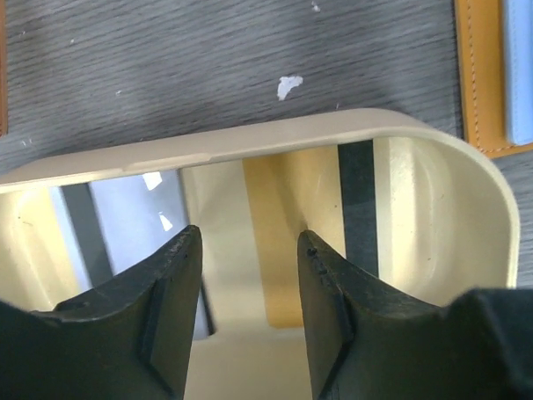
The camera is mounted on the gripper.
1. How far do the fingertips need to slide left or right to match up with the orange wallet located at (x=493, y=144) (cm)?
8.8 to the right
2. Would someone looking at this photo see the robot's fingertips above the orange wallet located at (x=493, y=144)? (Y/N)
N.
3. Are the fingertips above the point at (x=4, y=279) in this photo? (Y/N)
Y.
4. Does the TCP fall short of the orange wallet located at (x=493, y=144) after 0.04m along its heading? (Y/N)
N.
